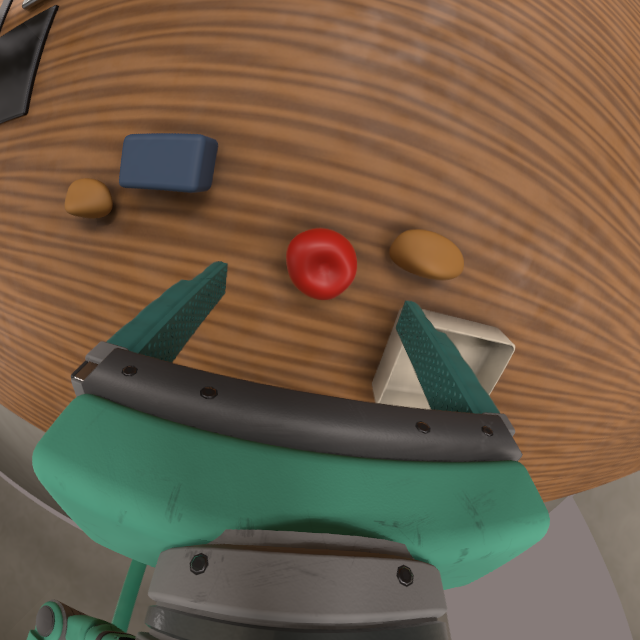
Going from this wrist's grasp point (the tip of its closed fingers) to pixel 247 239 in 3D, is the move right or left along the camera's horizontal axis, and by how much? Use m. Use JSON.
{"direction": "left", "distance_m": 0.078}

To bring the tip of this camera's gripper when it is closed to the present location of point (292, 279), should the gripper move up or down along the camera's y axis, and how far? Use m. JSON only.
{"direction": "up", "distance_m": 0.024}

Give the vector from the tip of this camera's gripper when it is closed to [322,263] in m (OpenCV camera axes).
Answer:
(0.006, -0.038, 0.075)

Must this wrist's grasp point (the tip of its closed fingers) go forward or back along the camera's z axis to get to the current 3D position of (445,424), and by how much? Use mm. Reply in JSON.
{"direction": "back", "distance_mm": 130}

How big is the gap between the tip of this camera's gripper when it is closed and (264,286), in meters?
0.148

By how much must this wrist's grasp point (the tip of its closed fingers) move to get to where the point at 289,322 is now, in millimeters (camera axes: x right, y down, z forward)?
(-34, 20, 154)

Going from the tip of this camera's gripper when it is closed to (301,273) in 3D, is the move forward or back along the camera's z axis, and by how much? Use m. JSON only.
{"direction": "forward", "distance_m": 0.070}

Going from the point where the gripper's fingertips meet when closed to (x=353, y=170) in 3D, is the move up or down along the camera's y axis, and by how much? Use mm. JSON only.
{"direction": "up", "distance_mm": 141}

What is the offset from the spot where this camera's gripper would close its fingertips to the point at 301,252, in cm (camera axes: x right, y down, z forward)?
(-1.4, -4.6, 6.0)

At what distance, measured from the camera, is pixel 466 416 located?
0.082 metres

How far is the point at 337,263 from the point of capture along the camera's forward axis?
0.279 metres

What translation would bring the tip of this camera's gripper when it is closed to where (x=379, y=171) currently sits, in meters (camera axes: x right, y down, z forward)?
(0.067, -0.141, 0.073)

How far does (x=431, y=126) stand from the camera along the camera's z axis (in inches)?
10.01

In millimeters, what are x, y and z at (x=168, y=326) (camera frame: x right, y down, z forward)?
(-65, 3, 114)

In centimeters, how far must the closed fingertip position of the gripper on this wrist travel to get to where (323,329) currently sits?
16.0

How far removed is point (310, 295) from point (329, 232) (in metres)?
0.067

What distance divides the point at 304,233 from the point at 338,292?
67mm

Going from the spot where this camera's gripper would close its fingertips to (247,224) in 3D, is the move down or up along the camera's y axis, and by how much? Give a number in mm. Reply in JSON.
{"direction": "up", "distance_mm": 89}

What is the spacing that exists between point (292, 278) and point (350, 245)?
0.067 m

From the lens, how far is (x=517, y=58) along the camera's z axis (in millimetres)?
198
